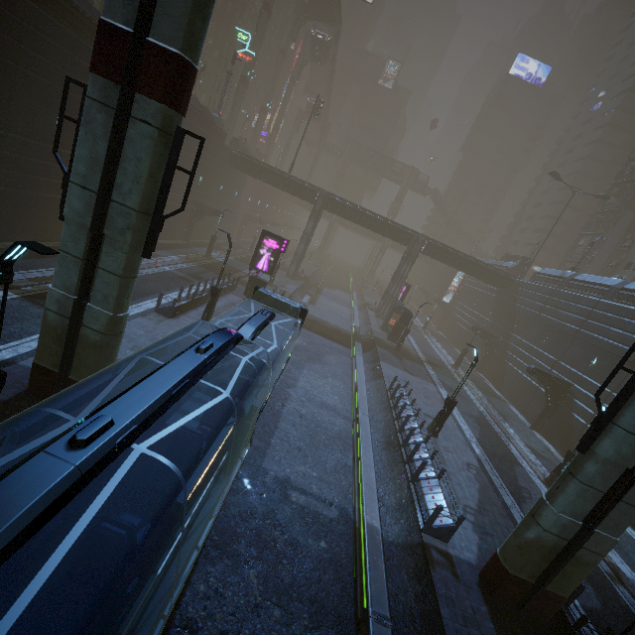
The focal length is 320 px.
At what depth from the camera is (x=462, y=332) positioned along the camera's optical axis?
4734 centimetres

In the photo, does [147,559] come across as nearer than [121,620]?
No

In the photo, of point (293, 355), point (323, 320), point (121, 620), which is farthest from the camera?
point (323, 320)

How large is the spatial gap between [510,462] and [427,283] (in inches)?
2428

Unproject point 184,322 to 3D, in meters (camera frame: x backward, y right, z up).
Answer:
(-18.38, -7.72, -0.32)

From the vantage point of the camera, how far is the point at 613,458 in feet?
27.3

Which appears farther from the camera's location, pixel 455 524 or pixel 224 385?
pixel 455 524

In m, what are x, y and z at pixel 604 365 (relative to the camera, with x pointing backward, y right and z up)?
(-23.81, 21.54, -3.61)

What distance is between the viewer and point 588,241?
5138cm

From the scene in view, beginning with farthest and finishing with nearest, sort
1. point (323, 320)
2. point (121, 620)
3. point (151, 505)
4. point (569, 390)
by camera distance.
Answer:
point (323, 320) > point (569, 390) > point (151, 505) > point (121, 620)

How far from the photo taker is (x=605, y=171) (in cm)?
6138

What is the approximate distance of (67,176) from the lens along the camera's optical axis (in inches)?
326

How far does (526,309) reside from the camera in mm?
35312

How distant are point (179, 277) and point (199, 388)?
61.0ft

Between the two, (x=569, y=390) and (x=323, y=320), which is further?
(x=323, y=320)

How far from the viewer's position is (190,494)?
4121mm

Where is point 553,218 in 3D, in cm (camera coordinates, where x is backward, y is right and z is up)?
(-6550, 4861, 2037)

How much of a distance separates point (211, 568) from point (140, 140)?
36.2ft

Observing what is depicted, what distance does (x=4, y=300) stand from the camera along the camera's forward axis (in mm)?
6445

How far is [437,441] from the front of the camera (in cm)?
1792

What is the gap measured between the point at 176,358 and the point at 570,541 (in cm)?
1180

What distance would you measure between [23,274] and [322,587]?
19.2 meters

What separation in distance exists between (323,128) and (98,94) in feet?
257
